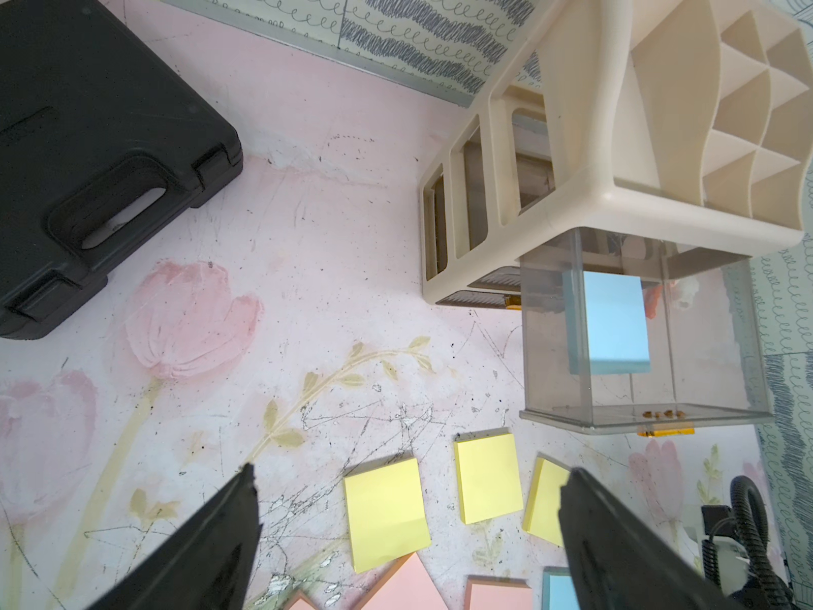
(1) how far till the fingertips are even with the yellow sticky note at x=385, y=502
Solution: 15.4 cm
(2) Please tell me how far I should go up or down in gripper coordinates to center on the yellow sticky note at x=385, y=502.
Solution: down 23.5 cm
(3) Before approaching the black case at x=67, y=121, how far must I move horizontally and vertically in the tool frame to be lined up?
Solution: left 26.8 cm, up 8.2 cm
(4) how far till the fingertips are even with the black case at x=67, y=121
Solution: 23.3 cm
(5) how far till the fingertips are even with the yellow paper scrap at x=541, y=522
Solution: 17.9 cm
